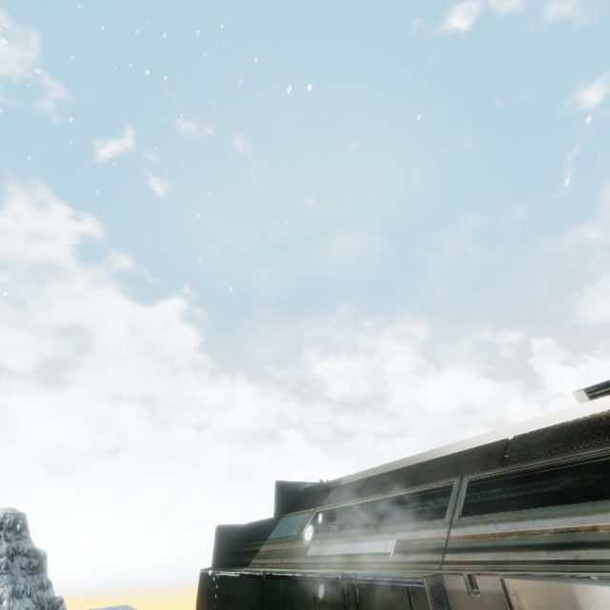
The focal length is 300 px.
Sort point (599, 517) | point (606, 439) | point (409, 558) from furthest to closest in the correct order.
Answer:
point (606, 439), point (409, 558), point (599, 517)

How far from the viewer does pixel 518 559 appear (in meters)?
2.73

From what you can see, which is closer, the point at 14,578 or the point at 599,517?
the point at 599,517

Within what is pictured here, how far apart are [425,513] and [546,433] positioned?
6.09 metres

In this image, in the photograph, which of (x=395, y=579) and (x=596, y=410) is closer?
(x=395, y=579)

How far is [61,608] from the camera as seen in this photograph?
9.18 m

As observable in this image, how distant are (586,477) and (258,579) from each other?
6718 millimetres

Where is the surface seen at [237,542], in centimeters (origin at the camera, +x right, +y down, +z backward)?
(-175, 621, -796)

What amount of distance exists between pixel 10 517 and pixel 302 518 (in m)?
10.6

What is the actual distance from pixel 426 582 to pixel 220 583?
567cm

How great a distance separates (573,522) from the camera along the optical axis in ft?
8.76

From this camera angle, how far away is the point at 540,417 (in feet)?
17.1

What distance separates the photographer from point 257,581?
5426mm

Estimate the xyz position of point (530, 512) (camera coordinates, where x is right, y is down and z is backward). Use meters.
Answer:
(2.24, 2.06, -3.03)

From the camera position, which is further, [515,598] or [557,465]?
[557,465]

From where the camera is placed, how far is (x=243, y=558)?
22.7ft

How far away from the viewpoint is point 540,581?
83.0 inches

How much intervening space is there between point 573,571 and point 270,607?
4.66 m

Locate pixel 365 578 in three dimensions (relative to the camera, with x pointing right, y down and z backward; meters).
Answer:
(0.71, 3.22, -3.60)

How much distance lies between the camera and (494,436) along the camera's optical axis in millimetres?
5742

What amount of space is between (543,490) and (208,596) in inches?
311

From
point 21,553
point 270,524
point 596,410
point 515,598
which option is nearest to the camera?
point 515,598

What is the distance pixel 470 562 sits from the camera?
3023 mm
